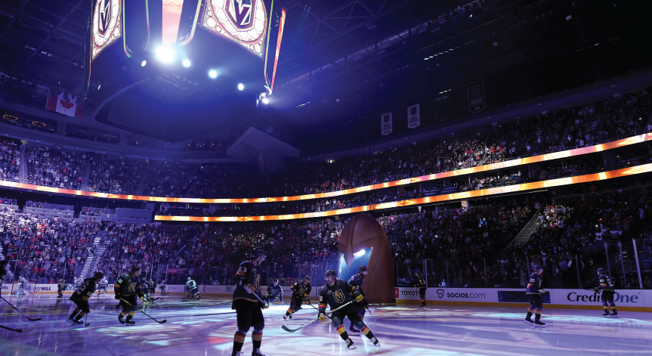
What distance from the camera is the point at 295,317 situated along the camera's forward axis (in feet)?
51.0

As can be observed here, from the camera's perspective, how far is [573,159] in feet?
87.4

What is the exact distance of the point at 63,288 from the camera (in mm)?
24885

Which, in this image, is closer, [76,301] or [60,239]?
[76,301]

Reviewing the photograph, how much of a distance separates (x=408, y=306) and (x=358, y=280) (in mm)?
12683

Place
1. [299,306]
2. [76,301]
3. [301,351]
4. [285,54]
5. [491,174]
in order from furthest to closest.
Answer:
1. [491,174]
2. [285,54]
3. [299,306]
4. [76,301]
5. [301,351]

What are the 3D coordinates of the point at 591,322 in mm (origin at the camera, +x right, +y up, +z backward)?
(8363, -4541, -12681)

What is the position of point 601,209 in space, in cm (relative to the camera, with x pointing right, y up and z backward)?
(1495, -172, -2186)

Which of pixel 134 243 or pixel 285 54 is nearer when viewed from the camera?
pixel 285 54

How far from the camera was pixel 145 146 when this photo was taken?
41.4 meters

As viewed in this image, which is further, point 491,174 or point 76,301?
point 491,174

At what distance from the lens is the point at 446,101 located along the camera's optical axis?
29.0 m

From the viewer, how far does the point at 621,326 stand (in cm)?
1158

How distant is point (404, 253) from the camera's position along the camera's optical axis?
27199 mm

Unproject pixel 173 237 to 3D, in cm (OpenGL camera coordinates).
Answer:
(-1473, -576, -3778)

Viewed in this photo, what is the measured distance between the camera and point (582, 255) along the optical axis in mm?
18443

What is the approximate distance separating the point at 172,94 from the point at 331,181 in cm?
2694

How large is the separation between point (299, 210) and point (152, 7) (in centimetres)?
3181

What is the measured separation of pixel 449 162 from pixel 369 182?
24.8 ft

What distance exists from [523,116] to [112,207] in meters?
39.7

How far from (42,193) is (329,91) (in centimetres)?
2958

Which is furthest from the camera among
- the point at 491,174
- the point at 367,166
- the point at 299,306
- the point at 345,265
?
the point at 367,166

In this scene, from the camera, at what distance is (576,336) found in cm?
930
